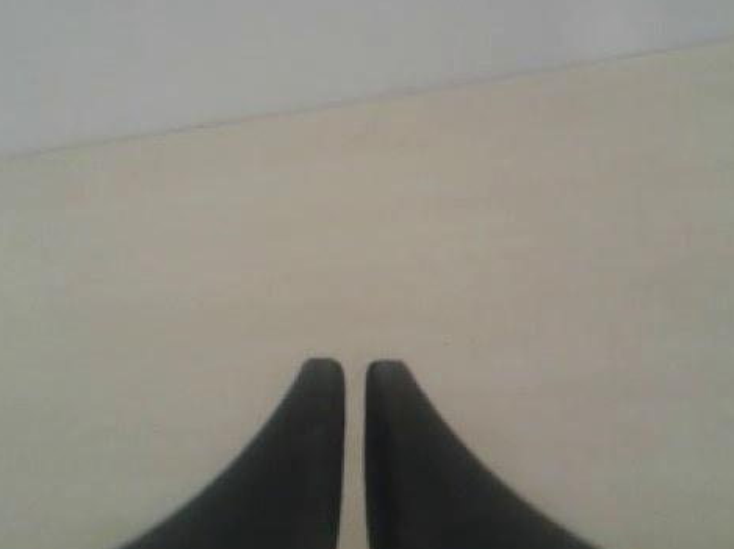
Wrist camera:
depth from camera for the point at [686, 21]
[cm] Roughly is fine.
60 centimetres.

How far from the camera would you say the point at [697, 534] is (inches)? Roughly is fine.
11 inches.

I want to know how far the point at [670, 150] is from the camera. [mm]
497 millimetres.

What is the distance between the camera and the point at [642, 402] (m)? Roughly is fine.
0.34 metres.

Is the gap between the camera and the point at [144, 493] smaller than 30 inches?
Yep.

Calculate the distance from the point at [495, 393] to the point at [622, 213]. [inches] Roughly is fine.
6 inches.

